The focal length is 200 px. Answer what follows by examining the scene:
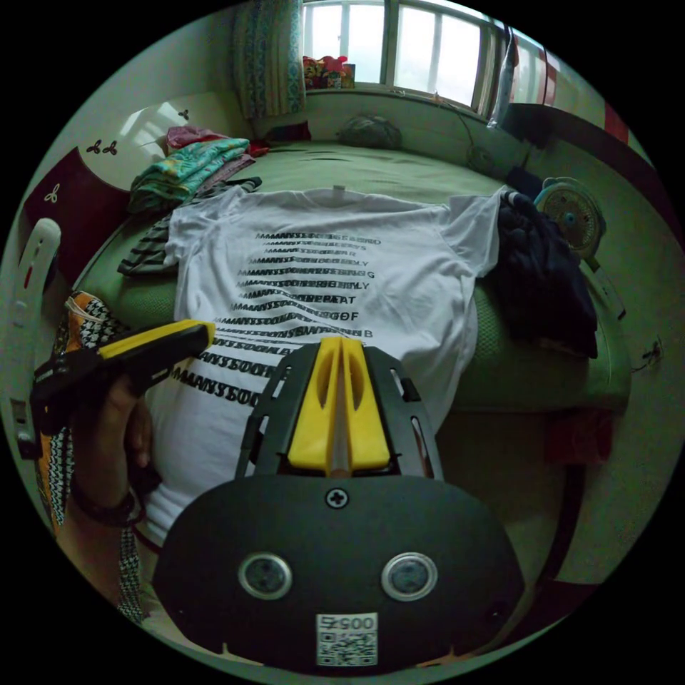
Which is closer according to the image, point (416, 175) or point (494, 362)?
point (494, 362)

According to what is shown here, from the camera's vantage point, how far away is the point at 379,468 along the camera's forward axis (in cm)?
6.0

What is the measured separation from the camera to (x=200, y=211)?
15.17 inches

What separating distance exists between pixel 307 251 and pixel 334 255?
0.055 meters

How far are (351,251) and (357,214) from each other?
0.495 ft

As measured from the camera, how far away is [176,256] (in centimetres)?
32.7

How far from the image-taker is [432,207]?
1.410 ft

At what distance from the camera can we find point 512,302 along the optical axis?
0.245 metres

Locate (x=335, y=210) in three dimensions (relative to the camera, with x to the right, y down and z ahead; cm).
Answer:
(-2.2, -34.2, 42.7)

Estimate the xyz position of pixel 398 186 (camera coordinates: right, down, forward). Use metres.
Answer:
(0.181, -0.541, 0.528)

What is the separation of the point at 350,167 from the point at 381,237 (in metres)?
0.575

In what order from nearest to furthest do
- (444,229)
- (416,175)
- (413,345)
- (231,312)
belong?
(413,345)
(231,312)
(444,229)
(416,175)

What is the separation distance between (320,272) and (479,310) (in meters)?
0.286

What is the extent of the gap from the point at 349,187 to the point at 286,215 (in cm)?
25.1

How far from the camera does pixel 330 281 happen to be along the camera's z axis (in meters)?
0.326

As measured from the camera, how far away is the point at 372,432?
0.227 ft

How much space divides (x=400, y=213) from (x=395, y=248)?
13.8 centimetres

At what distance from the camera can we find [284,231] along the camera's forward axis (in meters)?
0.396

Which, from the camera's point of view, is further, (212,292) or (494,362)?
(212,292)

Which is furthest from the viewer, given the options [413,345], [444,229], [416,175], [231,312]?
[416,175]

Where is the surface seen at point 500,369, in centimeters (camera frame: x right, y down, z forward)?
(27.0, 3.5, 28.4)

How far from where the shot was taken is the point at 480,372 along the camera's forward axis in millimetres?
293

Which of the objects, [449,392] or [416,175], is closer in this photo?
[449,392]
